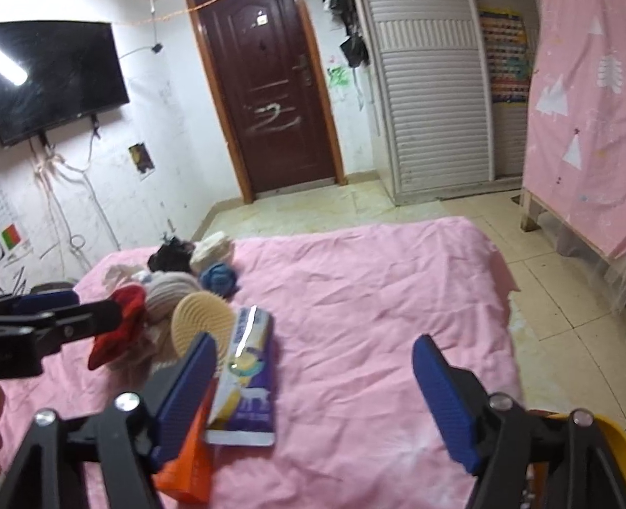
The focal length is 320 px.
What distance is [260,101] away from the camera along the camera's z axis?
230.0 centimetres

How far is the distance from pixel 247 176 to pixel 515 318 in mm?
2263

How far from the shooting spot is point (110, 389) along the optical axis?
221mm

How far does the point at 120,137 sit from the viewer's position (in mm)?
1450

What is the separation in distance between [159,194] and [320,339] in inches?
76.35

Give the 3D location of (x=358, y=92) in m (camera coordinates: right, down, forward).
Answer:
(0.348, -1.231, 2.159)

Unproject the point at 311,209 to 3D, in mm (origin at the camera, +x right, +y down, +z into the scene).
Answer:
(-11, -333, 2320)

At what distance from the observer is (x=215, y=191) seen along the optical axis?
265.8 cm

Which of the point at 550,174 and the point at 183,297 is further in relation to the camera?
the point at 550,174

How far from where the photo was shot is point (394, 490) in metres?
0.119

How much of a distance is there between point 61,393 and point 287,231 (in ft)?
6.250

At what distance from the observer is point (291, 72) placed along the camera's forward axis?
7.118 feet

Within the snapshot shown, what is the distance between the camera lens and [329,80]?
2.167 m

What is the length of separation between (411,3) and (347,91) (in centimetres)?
93.6

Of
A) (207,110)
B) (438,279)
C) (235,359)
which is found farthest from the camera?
(207,110)

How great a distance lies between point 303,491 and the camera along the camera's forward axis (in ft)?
0.446

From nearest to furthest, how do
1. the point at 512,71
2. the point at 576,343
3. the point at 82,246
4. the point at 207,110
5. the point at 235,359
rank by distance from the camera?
the point at 235,359 → the point at 576,343 → the point at 82,246 → the point at 512,71 → the point at 207,110

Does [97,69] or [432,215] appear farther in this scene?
[432,215]

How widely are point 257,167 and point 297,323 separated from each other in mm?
2505

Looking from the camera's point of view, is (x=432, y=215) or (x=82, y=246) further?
(x=432, y=215)

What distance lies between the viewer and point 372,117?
6.593 ft

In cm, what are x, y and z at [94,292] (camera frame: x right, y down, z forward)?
(-32.0, 5.4, 37.9)

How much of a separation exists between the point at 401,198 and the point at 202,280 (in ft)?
6.302
